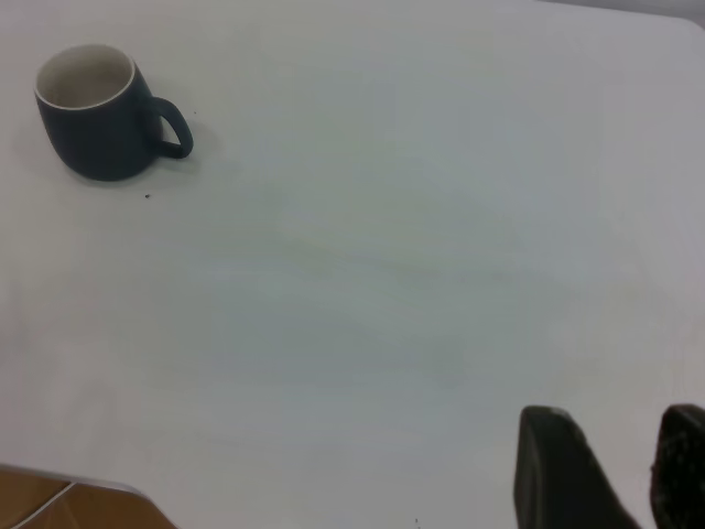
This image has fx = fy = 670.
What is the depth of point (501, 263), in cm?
53.9
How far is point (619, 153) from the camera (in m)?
0.597
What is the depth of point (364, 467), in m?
0.455
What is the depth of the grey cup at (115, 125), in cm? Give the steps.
Actual size ≈ 10.8 cm
Endpoints: (86, 45), (134, 175)
Size in pixels = √((134 − 86)² + (175 − 45)²) = 139 px
Distance = focal length × actual size ÷ size in pixels = 670 × 10.8 ÷ 139 = 52.1 cm
